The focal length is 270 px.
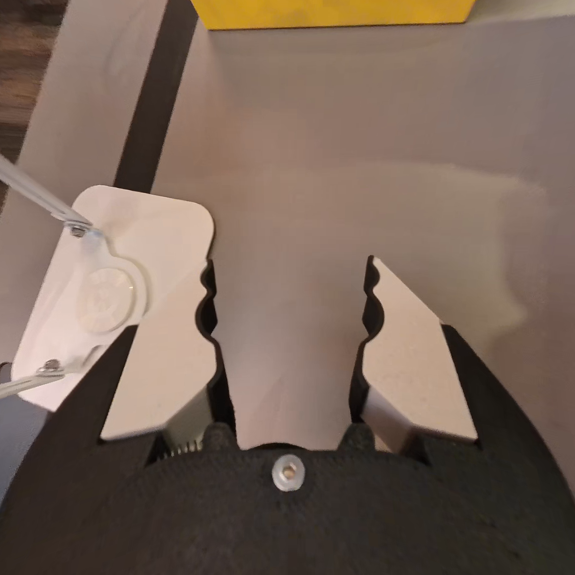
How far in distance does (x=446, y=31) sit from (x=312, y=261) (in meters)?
0.252

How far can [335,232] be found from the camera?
0.240 m

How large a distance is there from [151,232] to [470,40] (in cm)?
35.1

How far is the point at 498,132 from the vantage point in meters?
0.227

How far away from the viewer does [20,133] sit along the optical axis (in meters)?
1.299

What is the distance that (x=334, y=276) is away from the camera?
0.234 m

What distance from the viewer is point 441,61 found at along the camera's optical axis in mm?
246

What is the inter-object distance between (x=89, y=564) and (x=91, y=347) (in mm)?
267

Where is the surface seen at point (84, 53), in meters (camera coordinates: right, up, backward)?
(-0.246, 0.285, -0.329)

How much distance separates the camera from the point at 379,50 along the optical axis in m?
0.259

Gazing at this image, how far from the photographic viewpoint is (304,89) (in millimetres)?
268

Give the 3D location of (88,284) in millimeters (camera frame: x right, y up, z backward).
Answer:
(-193, 3, -265)

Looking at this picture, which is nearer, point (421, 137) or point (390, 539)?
point (390, 539)

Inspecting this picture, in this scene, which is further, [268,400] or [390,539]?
[268,400]

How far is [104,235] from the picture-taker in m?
0.277

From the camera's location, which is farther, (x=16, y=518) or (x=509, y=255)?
(x=509, y=255)

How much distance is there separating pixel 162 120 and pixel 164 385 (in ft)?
1.053

